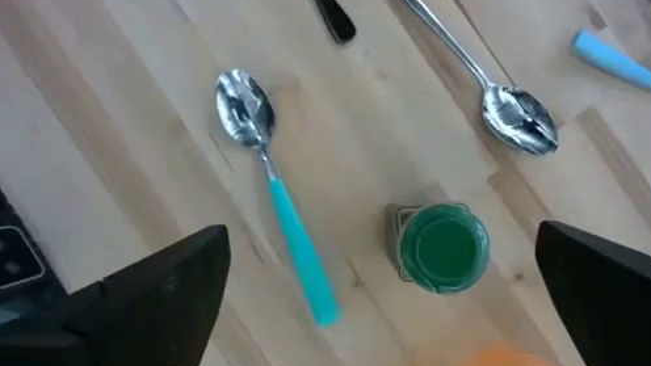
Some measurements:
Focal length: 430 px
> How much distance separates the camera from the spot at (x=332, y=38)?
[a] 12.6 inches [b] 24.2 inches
a
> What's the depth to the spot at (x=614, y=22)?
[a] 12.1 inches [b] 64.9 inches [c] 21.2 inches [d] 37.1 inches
a
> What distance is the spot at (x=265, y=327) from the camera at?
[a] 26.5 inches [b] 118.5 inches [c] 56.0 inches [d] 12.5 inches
d
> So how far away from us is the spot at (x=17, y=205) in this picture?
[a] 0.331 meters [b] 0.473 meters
a
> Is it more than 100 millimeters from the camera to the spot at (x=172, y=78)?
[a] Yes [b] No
a
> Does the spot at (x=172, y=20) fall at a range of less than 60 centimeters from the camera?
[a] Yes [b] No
a
